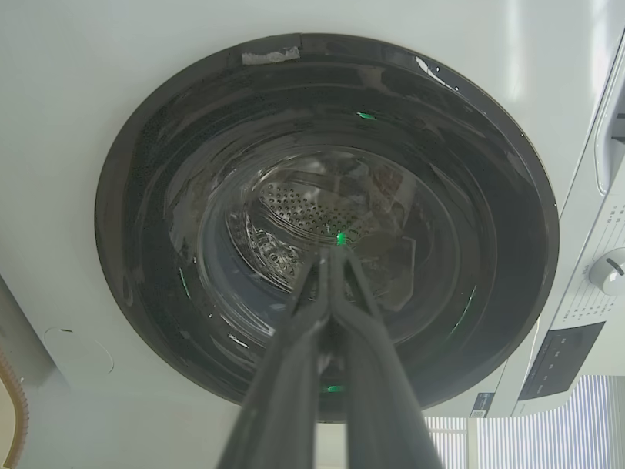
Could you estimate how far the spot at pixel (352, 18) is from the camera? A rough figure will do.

30 centimetres

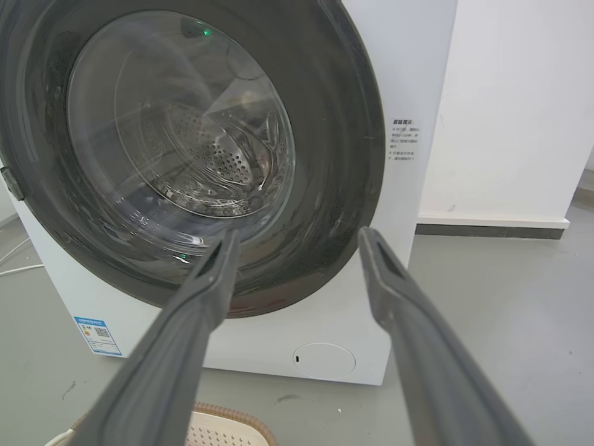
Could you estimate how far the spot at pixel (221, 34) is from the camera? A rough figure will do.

31 centimetres

